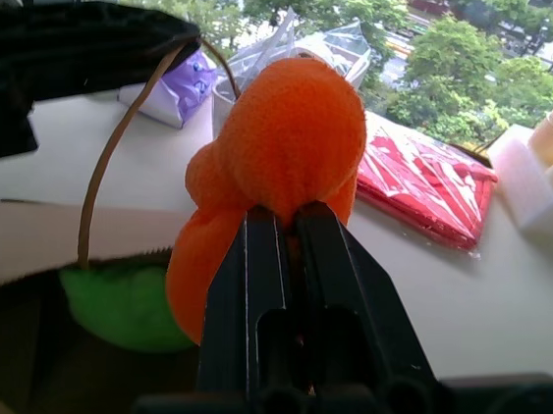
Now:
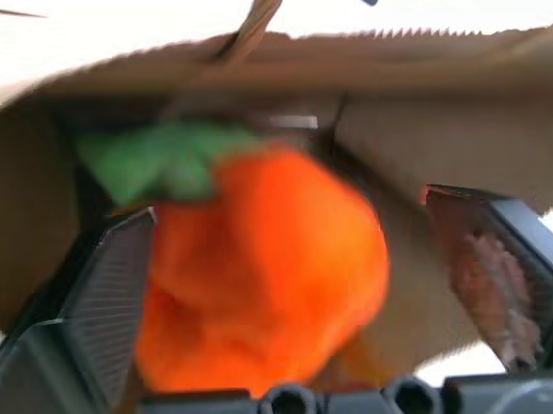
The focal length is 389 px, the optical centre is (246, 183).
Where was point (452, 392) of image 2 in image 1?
on the gripper
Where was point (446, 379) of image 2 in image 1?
on the gripper
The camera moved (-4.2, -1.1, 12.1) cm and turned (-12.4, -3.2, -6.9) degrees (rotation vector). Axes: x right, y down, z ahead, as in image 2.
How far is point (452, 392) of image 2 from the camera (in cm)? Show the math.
In image 1: it moves with the camera, so can't triangulate
Depth by eye ≈ 5.7 cm
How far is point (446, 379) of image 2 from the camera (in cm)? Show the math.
In image 1: it moves with the camera, so can't triangulate
Depth by eye ≈ 5.8 cm
